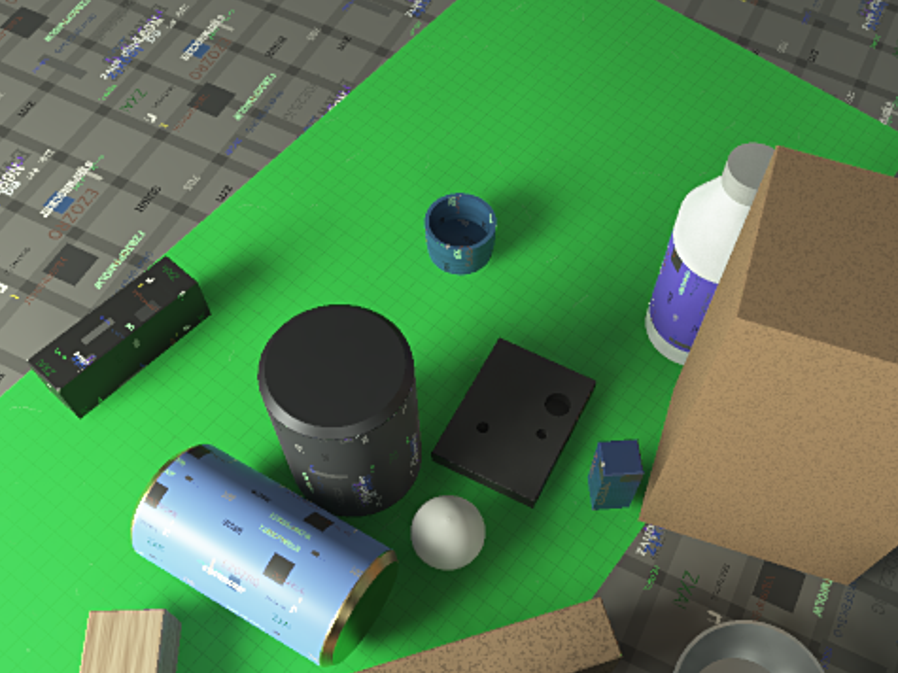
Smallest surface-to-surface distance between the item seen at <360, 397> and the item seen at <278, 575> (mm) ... 8
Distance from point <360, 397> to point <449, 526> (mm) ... 90
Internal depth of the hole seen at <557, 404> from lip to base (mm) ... 9
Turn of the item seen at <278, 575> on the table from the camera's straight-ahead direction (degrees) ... 57
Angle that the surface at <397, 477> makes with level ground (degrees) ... 90
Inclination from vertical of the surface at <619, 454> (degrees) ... 90
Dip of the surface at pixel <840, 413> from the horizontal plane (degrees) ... 90
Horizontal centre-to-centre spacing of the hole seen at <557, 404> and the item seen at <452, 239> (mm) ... 133
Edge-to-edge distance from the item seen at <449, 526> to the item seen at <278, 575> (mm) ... 13
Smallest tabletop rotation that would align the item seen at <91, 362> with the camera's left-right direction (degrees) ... 47
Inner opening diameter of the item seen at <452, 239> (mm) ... 40
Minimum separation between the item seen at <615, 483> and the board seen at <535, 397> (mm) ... 20
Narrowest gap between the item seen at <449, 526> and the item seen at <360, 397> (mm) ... 17
